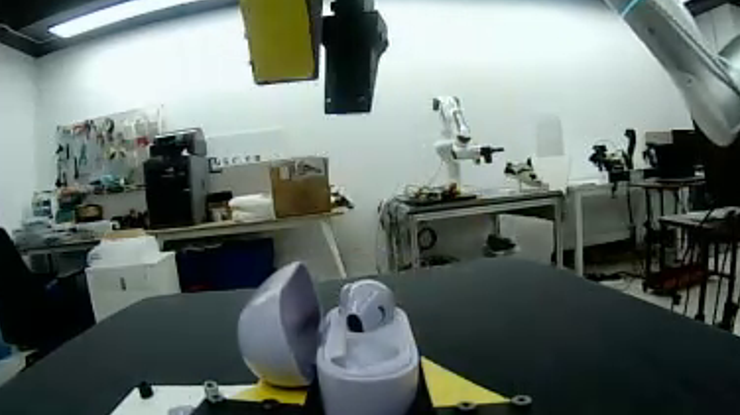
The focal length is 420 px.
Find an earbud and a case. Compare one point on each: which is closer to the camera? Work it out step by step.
Earbud: at (365, 297), depth ≈ 10.8 cm
Case: at (365, 386), depth ≈ 8.6 cm
Compare the depths: 8.6 < 10.8
Closer to the camera: case
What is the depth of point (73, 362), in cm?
34.7
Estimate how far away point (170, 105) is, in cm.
296.4
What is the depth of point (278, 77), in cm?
12.6
